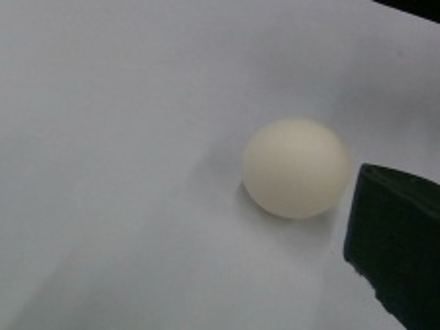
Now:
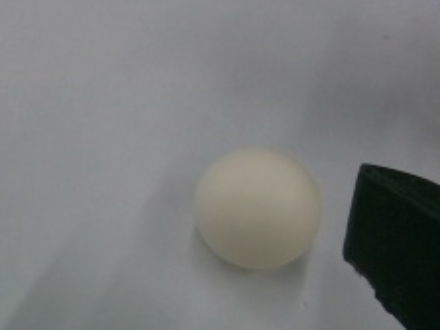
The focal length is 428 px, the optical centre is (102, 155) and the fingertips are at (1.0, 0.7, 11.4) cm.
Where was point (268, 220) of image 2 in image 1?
[307, 172]
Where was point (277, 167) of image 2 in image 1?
[316, 131]
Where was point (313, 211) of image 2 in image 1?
[344, 169]
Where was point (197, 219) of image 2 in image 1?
[242, 176]
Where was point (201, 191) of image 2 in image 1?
[248, 151]
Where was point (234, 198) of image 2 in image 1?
[279, 153]
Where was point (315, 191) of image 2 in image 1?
[346, 154]
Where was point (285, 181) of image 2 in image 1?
[322, 142]
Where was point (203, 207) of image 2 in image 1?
[249, 164]
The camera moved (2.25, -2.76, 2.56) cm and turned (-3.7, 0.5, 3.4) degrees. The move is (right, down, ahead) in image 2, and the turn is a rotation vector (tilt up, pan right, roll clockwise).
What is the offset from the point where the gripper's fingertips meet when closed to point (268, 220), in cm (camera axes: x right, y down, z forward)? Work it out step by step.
In image 1: (307, 172)
Lens distortion: small
Without the rotation = (307, 172) rotated by (3.7, -0.5, -3.4) degrees = (302, 132)
Shift in y = 132 - 220 = -88 px
Pixels from centre = 132 - 155 = -23 px
Depth = (focal length * move down - pixels from centre * move ahead) / shift = (428 * (-2.76) - (-23) * 2.56) / (-88) = (-1181.28 - (-58.88)) / (-88) = -1122.4 / (-88) = 12.8 cm
Right of the camera = (x - centre x) * depth / focal length = (268 - 102) * 12.8 / 428 = 5.0 cm
Down from the camera = (y - centre y) * depth / focal length = (220 - 155) * 12.8 / 428 = 1.9 cm
Offset = (right, down, depth) - fingertips = (5.0, 1.9, 12.8) - (1.0, 0.7, 11.4) = (4.0, 1.2, 1.4) cm
Between the fingers? maybe
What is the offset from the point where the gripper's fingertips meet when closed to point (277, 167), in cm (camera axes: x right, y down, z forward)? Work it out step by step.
In image 1: (316, 131)
Lens distortion: small
Without the rotation = (316, 131) rotated by (3.7, -0.5, -3.4) degrees = (310, 91)
Shift in y = 91 - 167 = -76 px
Pixels from centre = 91 - 155 = -64 px
Depth = (focal length * move down - pixels from centre * move ahead) / shift = (428 * (-2.76) - (-64) * 2.56) / (-76) = (-1181.28 - (-163.84)) / (-76) = -1017.44 / (-76) = 13.4 cm
Right of the camera = (x - centre x) * depth / focal length = (277 - 102) * 13.4 / 428 = 5.5 cm
Down from the camera = (y - centre y) * depth / focal length = (167 - 155) * 13.4 / 428 = 0.4 cm
Offset = (right, down, depth) - fingertips = (5.5, 0.4, 13.4) - (1.0, 0.7, 11.4) = (4.5, -0.3, 2.0) cm
Between the fingers? no
